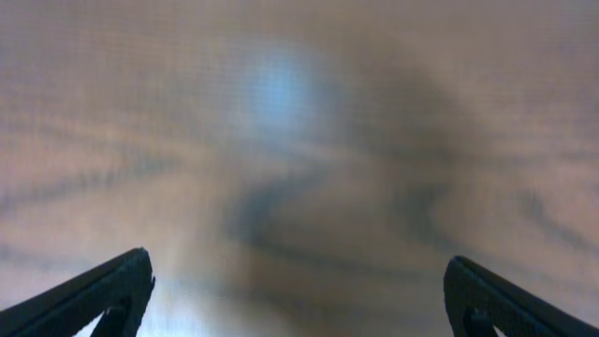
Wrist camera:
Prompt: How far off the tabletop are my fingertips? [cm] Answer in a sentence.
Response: The tips are 6.6 cm up.

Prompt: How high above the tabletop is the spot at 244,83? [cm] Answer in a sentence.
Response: It's 0.0 cm up.

